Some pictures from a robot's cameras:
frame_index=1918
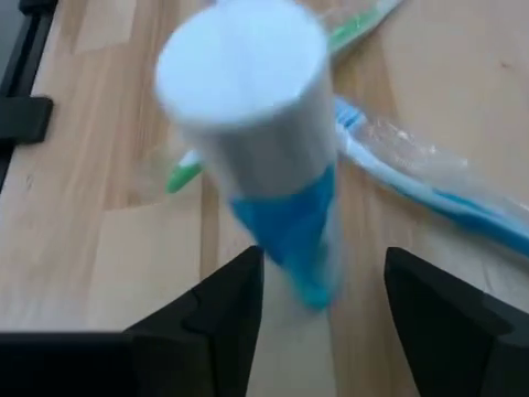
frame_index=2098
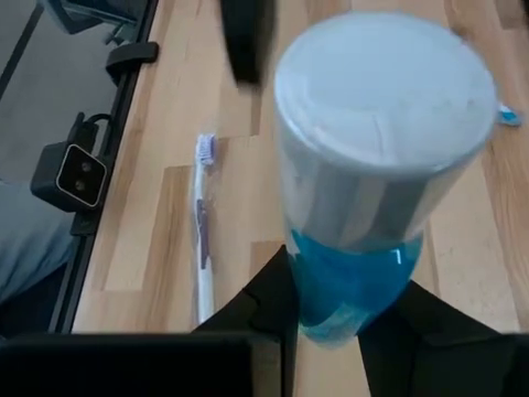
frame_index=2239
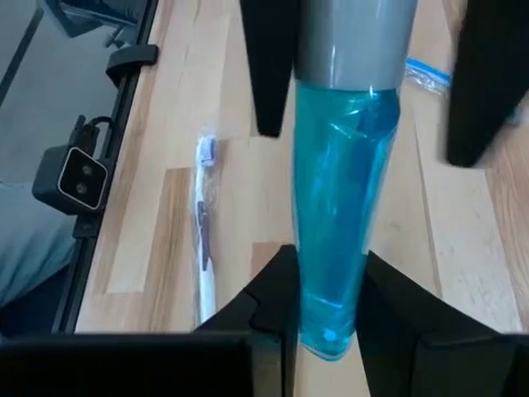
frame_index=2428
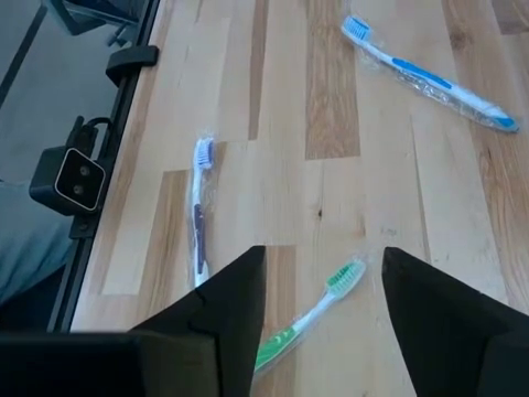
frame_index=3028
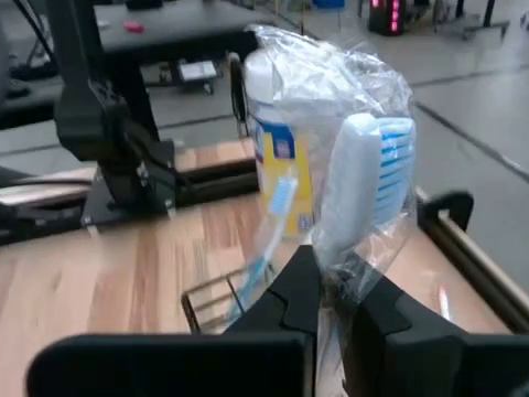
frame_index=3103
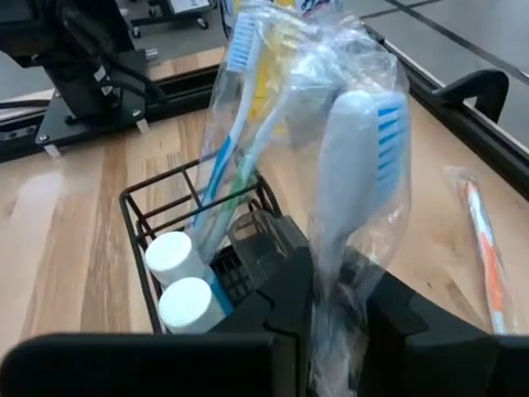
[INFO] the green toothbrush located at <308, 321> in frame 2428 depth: 0.24 m
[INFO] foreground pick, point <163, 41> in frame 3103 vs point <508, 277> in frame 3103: point <508, 277> in frame 3103
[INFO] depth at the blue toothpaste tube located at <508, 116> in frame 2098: 0.26 m
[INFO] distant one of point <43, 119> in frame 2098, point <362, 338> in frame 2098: point <43, 119> in frame 2098
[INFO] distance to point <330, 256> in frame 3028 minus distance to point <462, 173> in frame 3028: -1.95 m
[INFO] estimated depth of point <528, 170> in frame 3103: 0.28 m
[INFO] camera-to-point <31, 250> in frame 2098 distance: 0.66 m
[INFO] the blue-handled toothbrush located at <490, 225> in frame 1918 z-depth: 0.10 m
